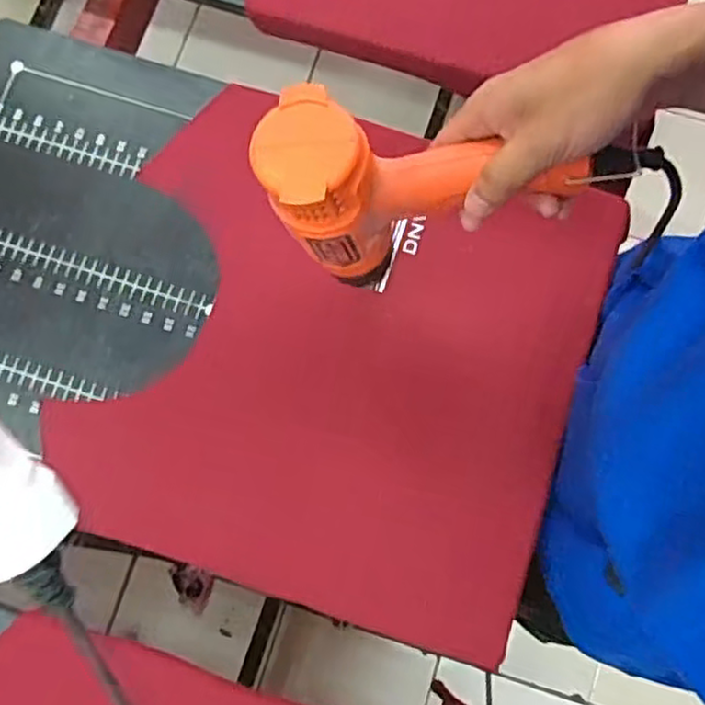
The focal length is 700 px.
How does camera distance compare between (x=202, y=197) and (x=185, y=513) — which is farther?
(x=202, y=197)

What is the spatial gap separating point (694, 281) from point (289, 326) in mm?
325

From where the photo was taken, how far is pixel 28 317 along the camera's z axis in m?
0.610

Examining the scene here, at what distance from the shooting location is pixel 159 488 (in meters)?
0.565

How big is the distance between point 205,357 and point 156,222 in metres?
0.129

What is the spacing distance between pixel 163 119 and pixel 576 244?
38.1 centimetres

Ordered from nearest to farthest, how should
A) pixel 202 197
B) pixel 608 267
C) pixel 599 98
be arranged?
pixel 599 98, pixel 608 267, pixel 202 197

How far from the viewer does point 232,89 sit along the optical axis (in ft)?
2.127

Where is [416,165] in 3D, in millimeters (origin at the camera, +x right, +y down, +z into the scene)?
(38, -108, 404)

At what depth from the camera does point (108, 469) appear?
564mm

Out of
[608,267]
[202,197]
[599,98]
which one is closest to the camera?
[599,98]

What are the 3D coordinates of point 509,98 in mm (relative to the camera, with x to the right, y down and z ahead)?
(83, -133, 363)

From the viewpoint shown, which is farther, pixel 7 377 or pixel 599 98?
pixel 7 377

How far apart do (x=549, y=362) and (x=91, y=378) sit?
15.10 inches

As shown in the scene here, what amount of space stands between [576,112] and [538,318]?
0.259m

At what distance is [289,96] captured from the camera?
0.380 meters

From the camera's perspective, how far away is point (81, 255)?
0.619 meters

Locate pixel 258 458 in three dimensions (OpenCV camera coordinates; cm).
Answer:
(-7.7, 8.7, 58.6)

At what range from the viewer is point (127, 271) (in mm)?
614

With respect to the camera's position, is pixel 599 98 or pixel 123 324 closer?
pixel 599 98

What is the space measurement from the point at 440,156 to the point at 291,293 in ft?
0.794

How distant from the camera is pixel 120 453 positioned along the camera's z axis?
0.570 metres

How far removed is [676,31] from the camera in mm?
330
